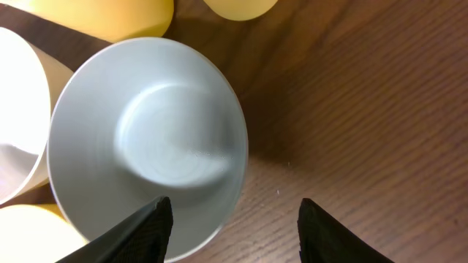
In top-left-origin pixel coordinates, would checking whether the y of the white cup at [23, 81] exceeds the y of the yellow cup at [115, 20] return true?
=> yes
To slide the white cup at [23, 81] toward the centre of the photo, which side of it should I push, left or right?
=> left
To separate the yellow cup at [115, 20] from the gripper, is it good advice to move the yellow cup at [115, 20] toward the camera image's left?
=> yes
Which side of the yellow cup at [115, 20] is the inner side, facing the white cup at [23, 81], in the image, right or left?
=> left
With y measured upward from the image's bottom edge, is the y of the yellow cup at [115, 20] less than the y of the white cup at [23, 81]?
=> no
